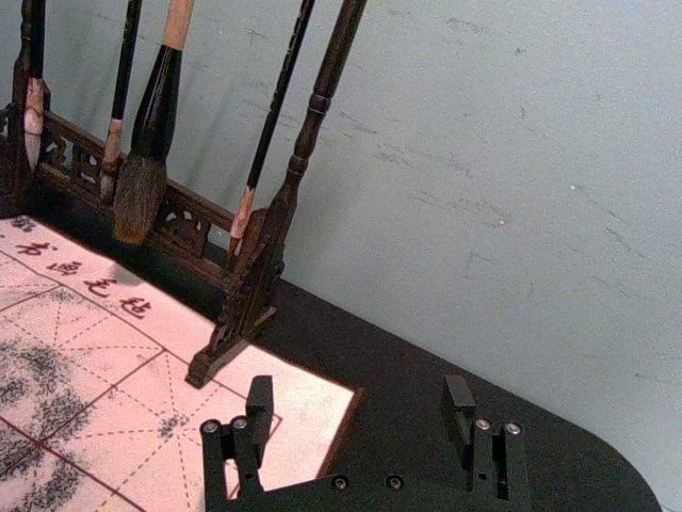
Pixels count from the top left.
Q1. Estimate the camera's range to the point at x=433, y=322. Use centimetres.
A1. 42.3 cm or so.

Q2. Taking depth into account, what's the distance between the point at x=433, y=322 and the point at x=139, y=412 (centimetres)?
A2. About 27.6 cm apart.

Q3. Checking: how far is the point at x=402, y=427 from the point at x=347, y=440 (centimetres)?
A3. The distance is about 5.3 cm.

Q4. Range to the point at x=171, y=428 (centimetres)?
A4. About 25.7 cm from the camera.

